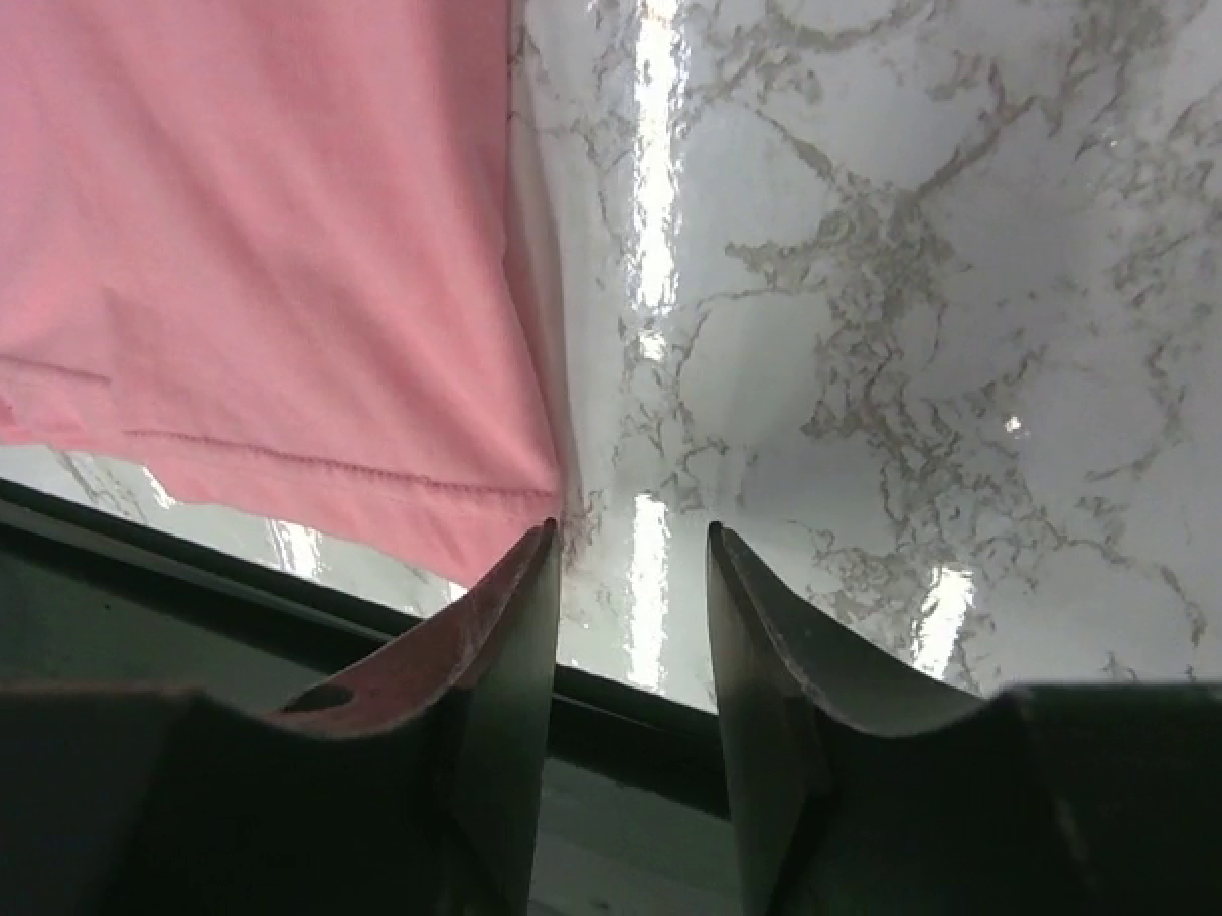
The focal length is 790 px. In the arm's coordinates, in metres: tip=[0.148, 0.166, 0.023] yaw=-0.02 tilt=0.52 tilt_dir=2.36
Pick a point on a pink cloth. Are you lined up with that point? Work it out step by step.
Pink cloth: pixel (256, 302)
Spot straight below the gripper: (659, 502)
Error right in the image ≈ -0.088 m
Error up in the image ≈ 0.034 m
Image right, in the arm's axes = (cos(yaw), sin(yaw)) = (cos(-0.02), sin(-0.02)) = (1.000, -0.020)
Image up, in the arm's axes = (-sin(yaw), cos(yaw)) = (0.020, 1.000)
Move = error right * image right + error up * image up = -0.088 * (1.000, -0.020) + 0.034 * (0.020, 1.000) = (-0.087, 0.036) m
Target = tip + move = (0.148, 0.166) + (-0.087, 0.036) = (0.061, 0.202) m
Length of the move = sqrt((-0.087)^2 + 0.036^2) = 0.094 m
Lined up (within 0.02 m)? 0.094 >= 0.02, so no
